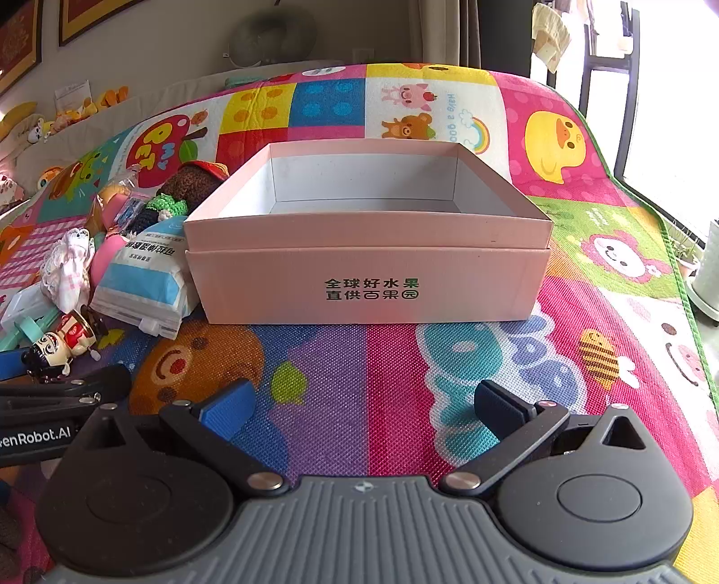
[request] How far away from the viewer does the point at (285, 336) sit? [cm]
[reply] around 18.3 centimeters
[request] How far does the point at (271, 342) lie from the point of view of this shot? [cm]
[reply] around 17.9 centimeters
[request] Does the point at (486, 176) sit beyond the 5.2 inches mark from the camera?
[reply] yes
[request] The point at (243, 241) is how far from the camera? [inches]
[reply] around 6.1 inches
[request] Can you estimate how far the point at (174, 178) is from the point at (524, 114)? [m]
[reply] around 0.452 meters
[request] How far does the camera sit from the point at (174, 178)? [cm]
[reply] around 25.5 centimeters
